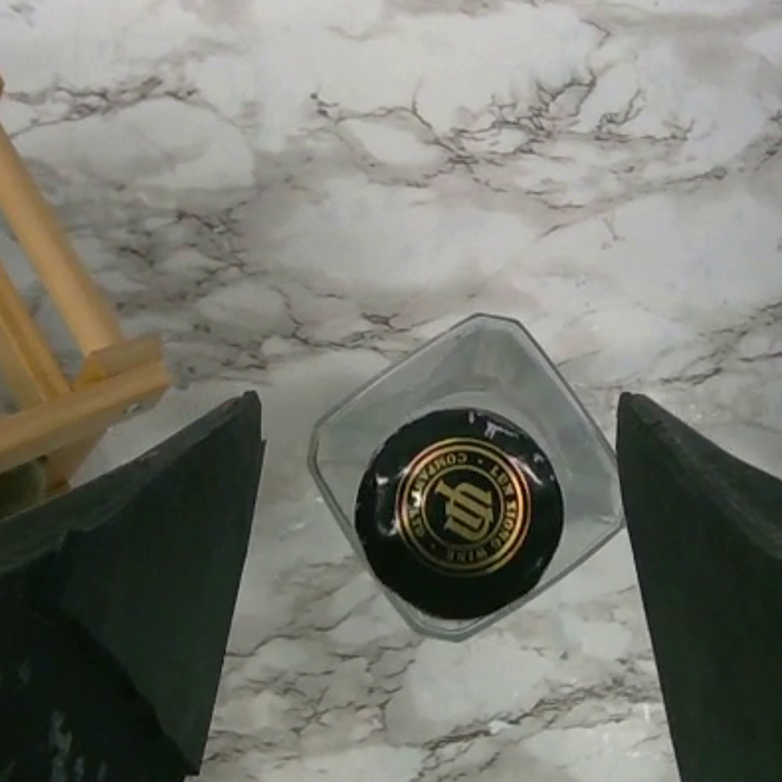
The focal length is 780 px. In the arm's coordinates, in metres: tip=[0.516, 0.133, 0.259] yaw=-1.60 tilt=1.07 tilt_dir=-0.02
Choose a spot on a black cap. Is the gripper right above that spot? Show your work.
Black cap: at (458, 499)
Going straight down, the gripper lands at: (436, 414)
Gap right in the picture ≈ 0.005 m
Gap up in the picture ≈ -0.015 m
Picture right, in the arm's axes = (cos(yaw), sin(yaw)) = (cos(-1.60), sin(-1.60)) = (-0.029, -1.000)
Picture up, in the arm's axes = (-sin(yaw), cos(yaw)) = (1.000, -0.029)
Move = gap right × picture right + gap up × picture up = 0.005 × (-0.029, -1.000) + (-0.015) × (1.000, -0.029) = (-0.015, -0.005) m
Target = tip + move = (0.516, 0.133) + (-0.015, -0.005) = (0.501, 0.128) m
Length of the move = √((-0.015)² + (-0.005)²) = 0.016 m
Lined up (within 0.02 m)? 0.016 < 0.02, so yes
